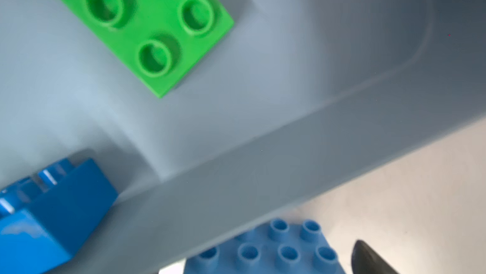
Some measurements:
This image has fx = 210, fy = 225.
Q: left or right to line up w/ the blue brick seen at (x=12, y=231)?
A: I'd say left.
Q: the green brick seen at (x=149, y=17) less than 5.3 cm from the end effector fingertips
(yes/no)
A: no
